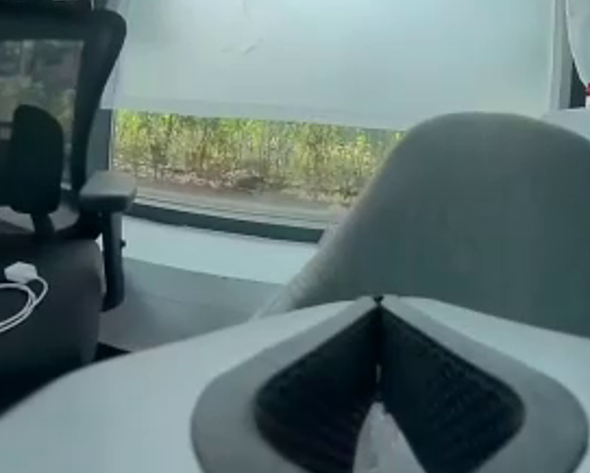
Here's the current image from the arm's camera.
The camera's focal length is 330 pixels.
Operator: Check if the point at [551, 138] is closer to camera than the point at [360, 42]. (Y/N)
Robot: Y.
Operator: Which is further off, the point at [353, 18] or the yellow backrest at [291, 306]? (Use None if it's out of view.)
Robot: None
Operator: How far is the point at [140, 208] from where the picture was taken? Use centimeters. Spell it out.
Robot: One hundred fourteen centimetres.
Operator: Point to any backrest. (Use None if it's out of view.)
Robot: [523, 210]
